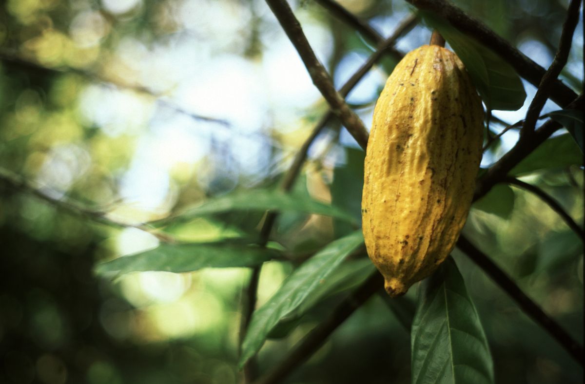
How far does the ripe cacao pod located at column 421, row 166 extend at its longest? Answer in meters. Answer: 0.164 m
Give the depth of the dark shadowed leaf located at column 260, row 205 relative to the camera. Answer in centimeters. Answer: 67.0 cm
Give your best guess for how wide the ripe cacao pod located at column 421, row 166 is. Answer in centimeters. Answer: 7.2 cm
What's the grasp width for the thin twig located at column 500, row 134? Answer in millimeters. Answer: 3 mm
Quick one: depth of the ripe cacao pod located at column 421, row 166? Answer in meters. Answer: 0.438 m
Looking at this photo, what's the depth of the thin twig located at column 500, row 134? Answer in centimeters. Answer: 50.4 cm
